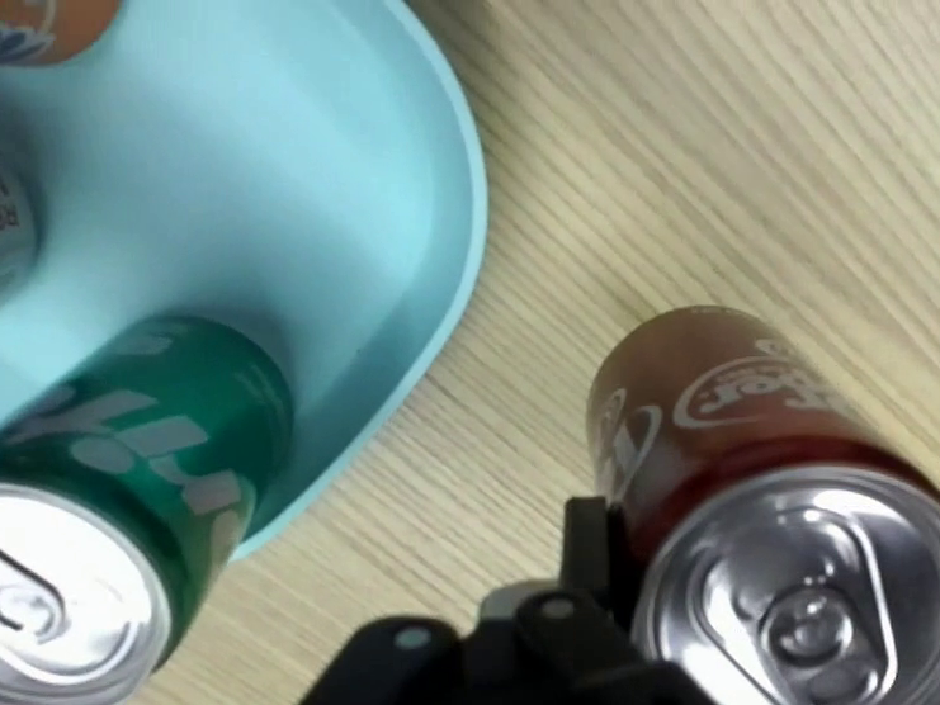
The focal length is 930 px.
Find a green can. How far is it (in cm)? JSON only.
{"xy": [201, 419], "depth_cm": 22.3}
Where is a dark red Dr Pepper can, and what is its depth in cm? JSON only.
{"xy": [708, 393], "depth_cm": 16.7}
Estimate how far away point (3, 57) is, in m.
0.210
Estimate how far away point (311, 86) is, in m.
0.245
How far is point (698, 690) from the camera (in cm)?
9.9
